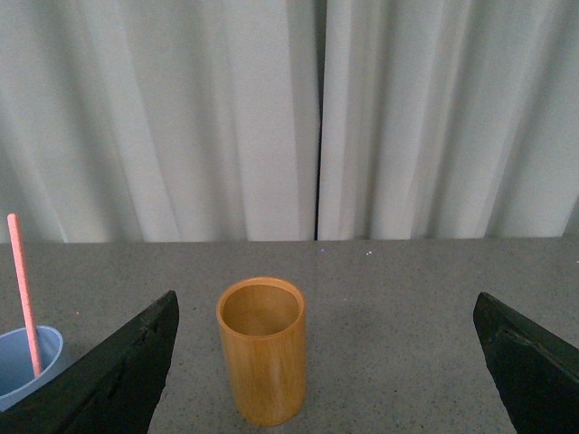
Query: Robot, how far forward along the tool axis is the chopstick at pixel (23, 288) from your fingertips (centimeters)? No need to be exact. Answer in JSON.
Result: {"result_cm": 18}
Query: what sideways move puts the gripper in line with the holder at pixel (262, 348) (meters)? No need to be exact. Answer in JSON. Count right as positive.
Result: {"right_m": -0.03}
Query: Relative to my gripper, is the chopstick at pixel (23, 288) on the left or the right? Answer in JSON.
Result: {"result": "left"}
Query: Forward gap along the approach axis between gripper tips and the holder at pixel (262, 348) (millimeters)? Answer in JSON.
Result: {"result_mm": 131}
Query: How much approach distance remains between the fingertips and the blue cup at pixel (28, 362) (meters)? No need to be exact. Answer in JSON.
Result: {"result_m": 0.16}
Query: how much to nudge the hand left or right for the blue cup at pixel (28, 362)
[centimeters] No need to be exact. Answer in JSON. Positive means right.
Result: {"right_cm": -27}
